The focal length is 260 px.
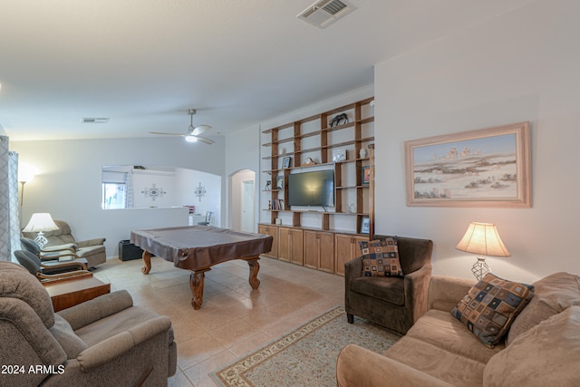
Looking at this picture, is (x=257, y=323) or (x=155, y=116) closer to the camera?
(x=257, y=323)

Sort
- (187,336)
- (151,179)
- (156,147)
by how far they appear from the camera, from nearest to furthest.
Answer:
(187,336)
(156,147)
(151,179)

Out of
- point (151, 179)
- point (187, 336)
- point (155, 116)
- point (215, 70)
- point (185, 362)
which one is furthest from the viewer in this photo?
point (151, 179)

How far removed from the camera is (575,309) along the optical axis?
1119mm

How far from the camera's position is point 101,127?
15.9 ft

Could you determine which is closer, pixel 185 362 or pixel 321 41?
pixel 185 362

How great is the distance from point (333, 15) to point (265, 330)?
3.15 meters

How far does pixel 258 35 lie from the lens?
2.62 m

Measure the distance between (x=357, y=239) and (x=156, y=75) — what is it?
3.65 metres

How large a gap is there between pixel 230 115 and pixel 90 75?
2879 mm

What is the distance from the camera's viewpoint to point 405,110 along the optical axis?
3338 mm

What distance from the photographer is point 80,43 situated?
2.27 m

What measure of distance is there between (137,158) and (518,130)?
22.9ft

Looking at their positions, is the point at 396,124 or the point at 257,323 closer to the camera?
the point at 257,323

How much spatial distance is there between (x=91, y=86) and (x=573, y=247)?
5.15m

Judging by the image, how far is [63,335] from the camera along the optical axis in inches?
50.8

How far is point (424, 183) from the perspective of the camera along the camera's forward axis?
3.13 metres

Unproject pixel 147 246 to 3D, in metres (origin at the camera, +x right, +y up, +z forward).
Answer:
(-2.12, -0.78, 3.86)

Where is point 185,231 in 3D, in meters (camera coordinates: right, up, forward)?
(-1.85, -0.67, 4.59)

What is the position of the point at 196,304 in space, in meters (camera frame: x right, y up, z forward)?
(-1.15, -1.35, 3.18)

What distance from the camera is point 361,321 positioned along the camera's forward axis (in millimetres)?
2873

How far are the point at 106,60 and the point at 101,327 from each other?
243cm

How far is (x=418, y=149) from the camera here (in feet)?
10.5
